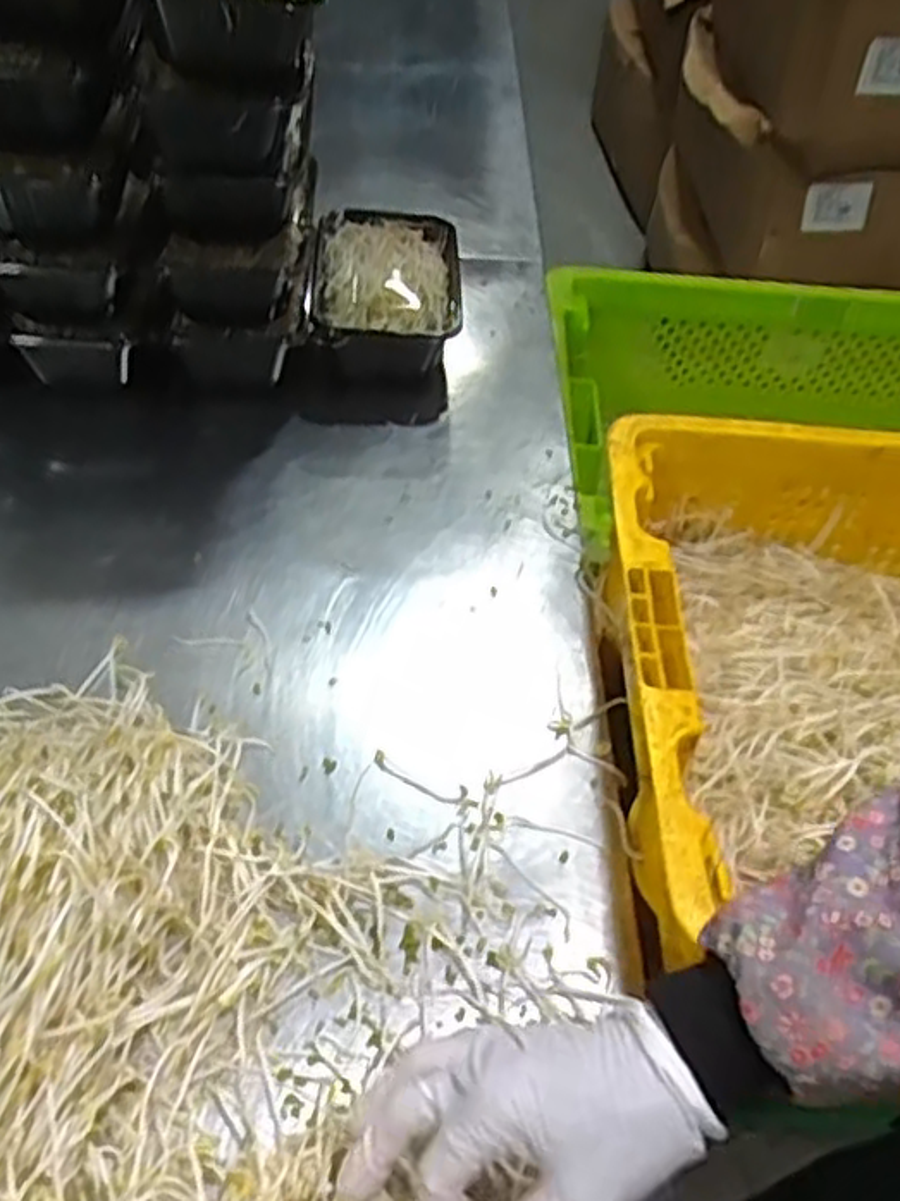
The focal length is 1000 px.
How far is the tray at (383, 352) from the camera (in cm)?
87.2
